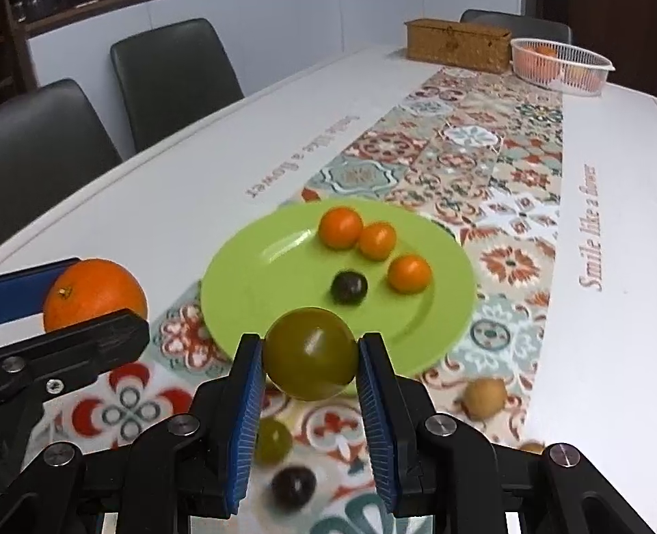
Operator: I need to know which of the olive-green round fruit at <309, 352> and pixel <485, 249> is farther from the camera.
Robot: pixel <485, 249>
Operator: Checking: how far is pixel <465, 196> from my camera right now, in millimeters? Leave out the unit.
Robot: 455
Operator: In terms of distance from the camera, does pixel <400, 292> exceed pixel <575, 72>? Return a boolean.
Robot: False
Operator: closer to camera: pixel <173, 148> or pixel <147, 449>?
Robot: pixel <147, 449>
